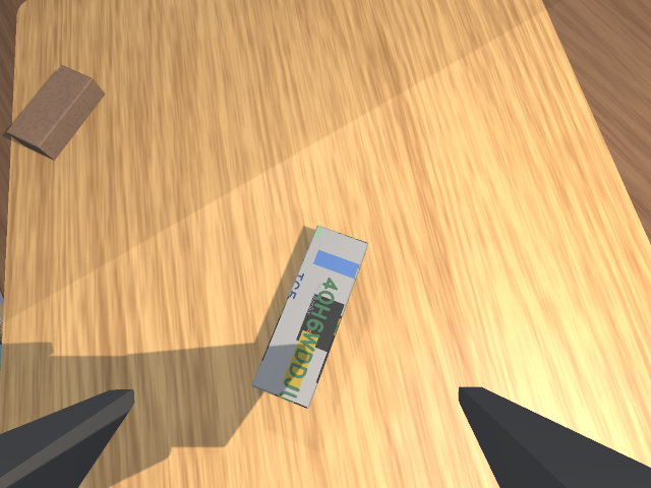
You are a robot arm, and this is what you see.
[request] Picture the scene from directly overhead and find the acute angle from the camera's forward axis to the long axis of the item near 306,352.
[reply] About 23 deg.
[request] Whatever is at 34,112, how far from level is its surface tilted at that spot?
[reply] About 0 deg.
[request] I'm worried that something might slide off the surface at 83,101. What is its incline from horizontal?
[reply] About 89 deg.
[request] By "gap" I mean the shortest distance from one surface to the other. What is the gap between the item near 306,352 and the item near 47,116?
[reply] About 18.9 cm.
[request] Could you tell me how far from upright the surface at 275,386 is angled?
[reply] About 89 deg.
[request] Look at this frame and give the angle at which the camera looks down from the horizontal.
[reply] About 72 deg.
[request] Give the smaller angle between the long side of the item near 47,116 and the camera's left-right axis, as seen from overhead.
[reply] About 64 deg.
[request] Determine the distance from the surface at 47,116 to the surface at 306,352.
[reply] About 23.5 cm.
